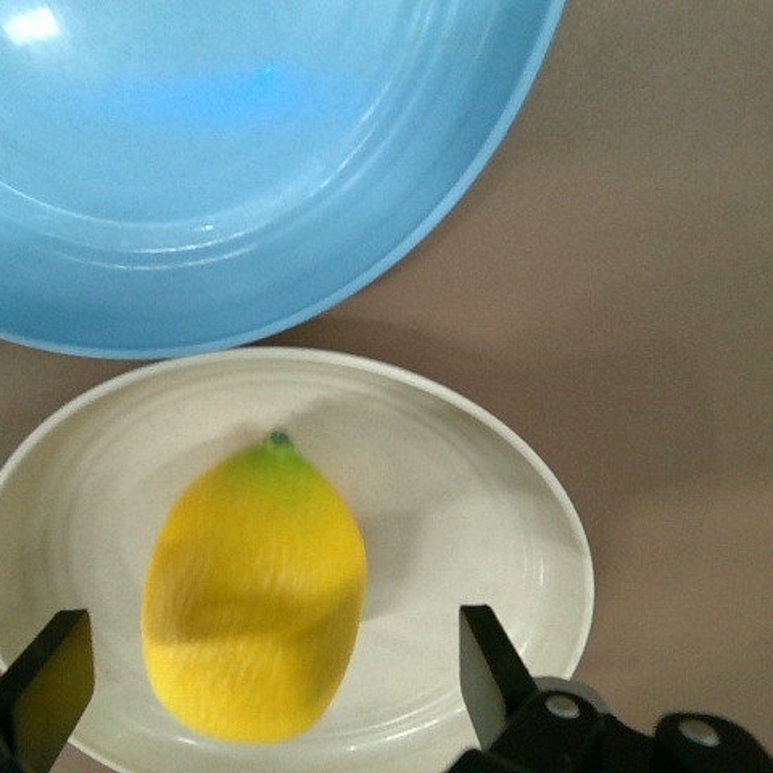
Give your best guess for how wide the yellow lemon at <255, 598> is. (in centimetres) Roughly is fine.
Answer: Best guess: 6 centimetres.
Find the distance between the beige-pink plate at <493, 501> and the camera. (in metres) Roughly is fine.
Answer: That's 0.19 metres.
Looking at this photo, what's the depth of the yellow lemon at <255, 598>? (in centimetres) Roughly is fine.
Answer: Roughly 16 centimetres.
